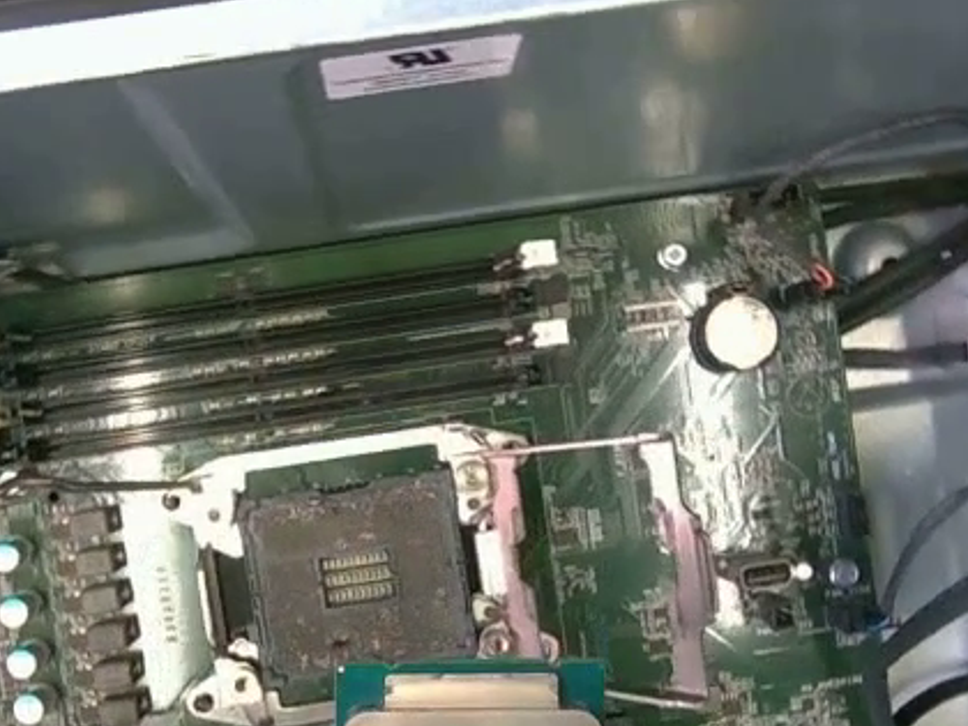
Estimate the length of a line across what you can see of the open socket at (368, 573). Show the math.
Physical size ≈ 8.7 cm
Edge pixels: (201, 601), (517, 550)
Size in pixels = √((517 - 201)² + (601 - 550)²) = 320 px
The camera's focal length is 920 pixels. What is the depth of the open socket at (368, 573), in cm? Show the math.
Distance = focal length · physical size / size in pixels = 920 · 8.7 / 320 = 25.0 cm
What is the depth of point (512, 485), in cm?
24.9
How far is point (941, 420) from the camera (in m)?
0.272
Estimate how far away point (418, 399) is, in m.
0.251
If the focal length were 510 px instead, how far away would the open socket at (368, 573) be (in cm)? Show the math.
Distance = focal length · physical size / size in pixels = 510 · 8.7 / 320 = 13.9 cm
